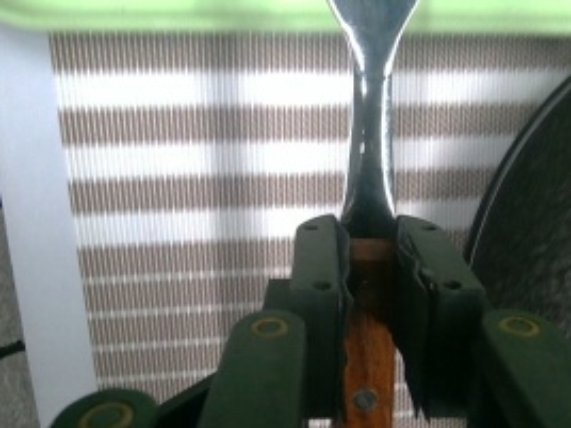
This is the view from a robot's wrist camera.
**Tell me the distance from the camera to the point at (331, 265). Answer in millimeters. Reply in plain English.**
79 mm from the camera.

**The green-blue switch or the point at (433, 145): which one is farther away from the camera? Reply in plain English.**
There isn't a green-blue switch in this view.

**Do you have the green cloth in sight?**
no

